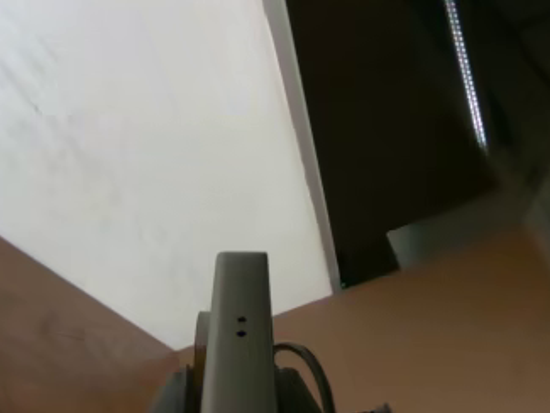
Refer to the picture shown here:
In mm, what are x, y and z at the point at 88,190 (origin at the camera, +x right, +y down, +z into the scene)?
(-207, -18, 603)

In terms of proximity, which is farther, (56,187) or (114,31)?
(56,187)

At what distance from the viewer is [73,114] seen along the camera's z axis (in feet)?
1.645

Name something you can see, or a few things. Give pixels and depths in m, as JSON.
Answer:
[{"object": "phone", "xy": [239, 381], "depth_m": 0.071}]

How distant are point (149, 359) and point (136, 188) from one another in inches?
19.34

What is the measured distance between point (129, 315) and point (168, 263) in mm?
186

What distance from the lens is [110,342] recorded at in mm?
851

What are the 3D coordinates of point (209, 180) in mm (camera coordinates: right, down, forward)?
(-80, -31, 662)

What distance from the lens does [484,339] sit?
1.006 metres

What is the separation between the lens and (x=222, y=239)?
803 mm

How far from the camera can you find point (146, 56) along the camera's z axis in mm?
470

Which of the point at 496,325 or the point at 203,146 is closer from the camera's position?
the point at 203,146

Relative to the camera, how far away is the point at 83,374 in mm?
717

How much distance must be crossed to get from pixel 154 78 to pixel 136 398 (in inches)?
22.90

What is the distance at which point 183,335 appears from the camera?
43.57 inches

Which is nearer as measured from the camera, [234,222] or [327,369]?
[234,222]

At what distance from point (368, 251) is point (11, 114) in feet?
2.481

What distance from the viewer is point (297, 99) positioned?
0.588m
